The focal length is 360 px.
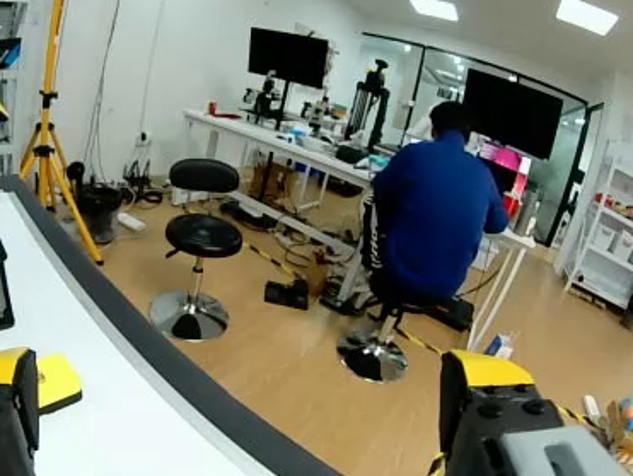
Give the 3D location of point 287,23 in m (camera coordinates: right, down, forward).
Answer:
(-0.242, -2.512, 3.693)

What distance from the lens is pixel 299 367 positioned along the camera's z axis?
1.517 m

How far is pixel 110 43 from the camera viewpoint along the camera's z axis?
2.054 meters

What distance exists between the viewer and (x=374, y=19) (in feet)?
17.274

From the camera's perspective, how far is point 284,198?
328.6 centimetres

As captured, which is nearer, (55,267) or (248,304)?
(55,267)

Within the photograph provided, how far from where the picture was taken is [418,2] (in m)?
3.787

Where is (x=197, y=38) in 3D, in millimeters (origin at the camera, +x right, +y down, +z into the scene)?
(-1015, -1800, 2748)

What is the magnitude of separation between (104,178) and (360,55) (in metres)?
4.748

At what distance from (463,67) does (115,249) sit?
541.4cm

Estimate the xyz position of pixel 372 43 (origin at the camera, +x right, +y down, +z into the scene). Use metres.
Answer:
(1.090, -3.209, 5.417)

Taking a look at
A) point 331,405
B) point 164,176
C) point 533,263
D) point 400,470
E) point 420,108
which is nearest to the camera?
point 400,470

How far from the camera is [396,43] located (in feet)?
17.218

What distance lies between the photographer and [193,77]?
2.915 meters

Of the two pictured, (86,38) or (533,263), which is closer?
(86,38)

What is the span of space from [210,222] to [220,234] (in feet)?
0.298

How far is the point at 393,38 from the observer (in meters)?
5.250

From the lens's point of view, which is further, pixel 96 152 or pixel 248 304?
pixel 96 152

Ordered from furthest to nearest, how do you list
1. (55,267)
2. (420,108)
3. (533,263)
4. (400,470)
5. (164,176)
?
(420,108), (533,263), (164,176), (400,470), (55,267)

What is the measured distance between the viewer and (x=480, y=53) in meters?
4.699

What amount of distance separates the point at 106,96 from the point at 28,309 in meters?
2.553

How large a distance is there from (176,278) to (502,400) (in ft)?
6.366

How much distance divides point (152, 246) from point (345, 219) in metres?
1.999
